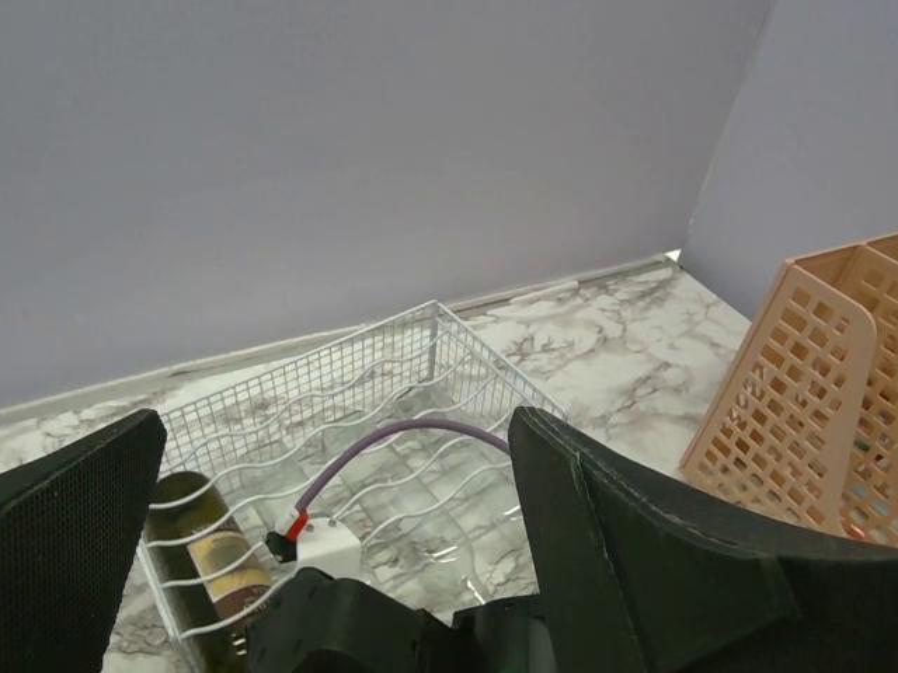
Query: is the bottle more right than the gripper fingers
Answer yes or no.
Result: no
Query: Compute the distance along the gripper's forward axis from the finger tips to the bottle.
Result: 73 mm
